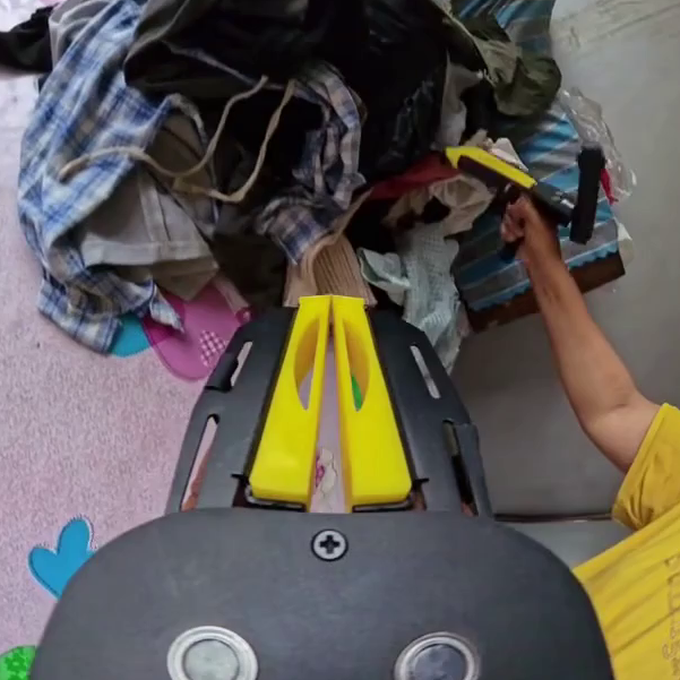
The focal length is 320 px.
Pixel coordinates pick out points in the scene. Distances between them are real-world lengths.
What is the direct line distance between the point at (413, 207) and the point at (54, 449)? Answer: 37 inches.
The point at (594, 252) is how far from the camera? Answer: 37 inches.
Can you tell how far the point at (54, 449) is from the camera? Answer: 10 inches.
The point at (413, 207): more than 80 inches from the lens or not? Answer yes or no. Answer: No.
Along the viewing direction, how far away is the point at (135, 342)? Answer: 14 inches.
